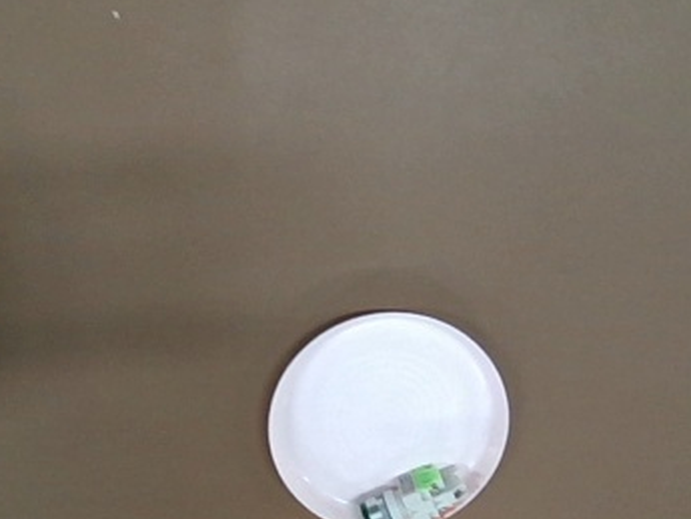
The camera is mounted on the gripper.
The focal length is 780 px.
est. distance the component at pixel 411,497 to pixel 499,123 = 28.8 centimeters
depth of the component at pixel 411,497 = 59.1 centimeters
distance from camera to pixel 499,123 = 56.0 centimeters
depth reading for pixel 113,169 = 54.9 centimeters
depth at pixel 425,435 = 60.1 centimeters
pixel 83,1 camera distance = 52.5 centimeters
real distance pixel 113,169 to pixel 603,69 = 34.9 centimeters
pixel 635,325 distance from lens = 59.8 centimeters
